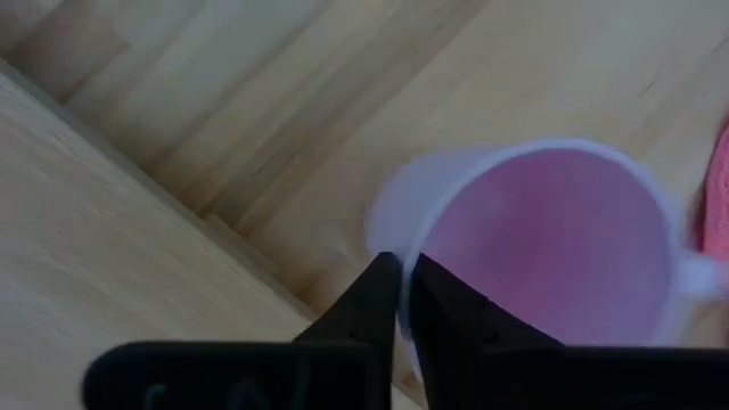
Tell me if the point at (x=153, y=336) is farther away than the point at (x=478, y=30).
No.
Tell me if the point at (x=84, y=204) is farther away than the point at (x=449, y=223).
No.
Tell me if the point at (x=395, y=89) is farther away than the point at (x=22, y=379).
Yes.
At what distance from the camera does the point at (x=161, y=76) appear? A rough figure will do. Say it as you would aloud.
Fifteen centimetres.
